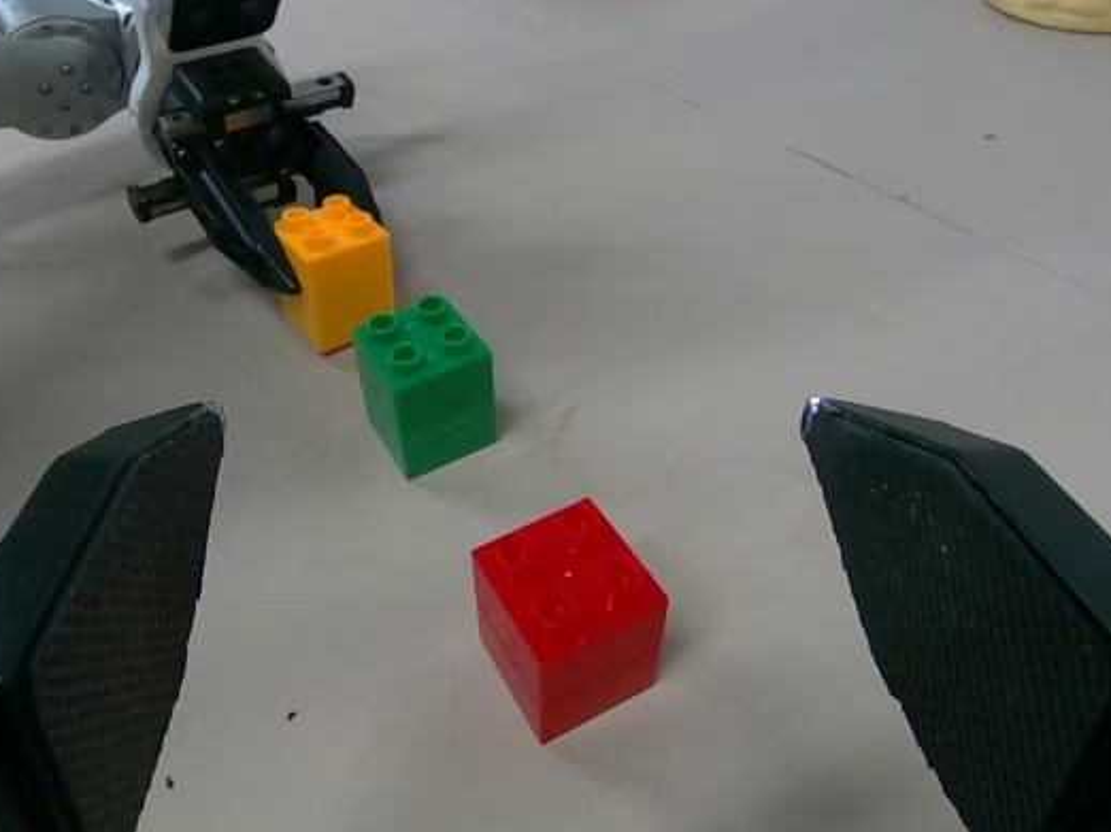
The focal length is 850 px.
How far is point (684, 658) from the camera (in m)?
0.19
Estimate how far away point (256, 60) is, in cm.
31.6
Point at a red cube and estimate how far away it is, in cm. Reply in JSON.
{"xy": [567, 613], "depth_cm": 16.4}
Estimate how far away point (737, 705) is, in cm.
18.4
